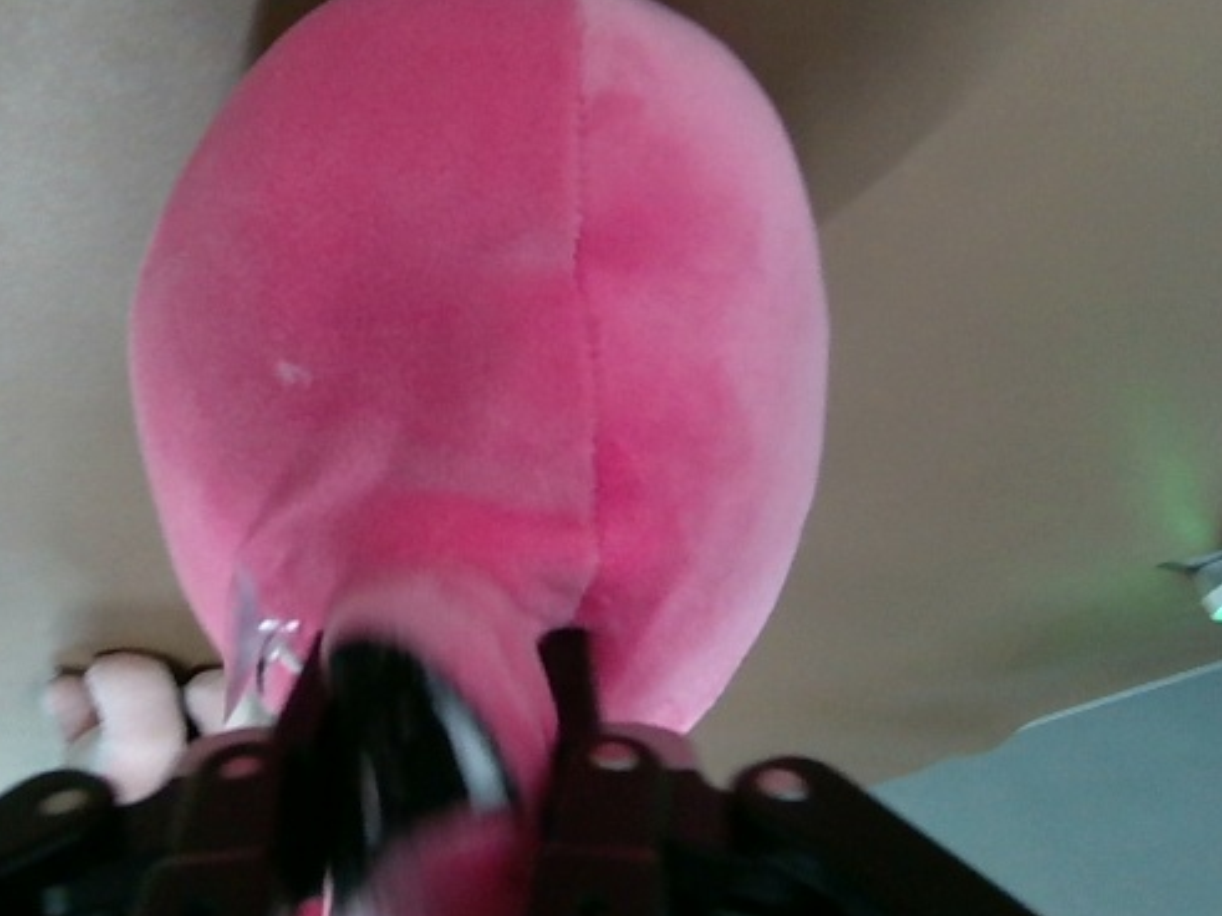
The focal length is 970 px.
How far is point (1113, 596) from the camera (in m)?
0.523
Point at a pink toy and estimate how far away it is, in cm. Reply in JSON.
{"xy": [479, 309], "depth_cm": 14.0}
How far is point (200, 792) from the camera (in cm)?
11.0
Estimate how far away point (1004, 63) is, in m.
0.229
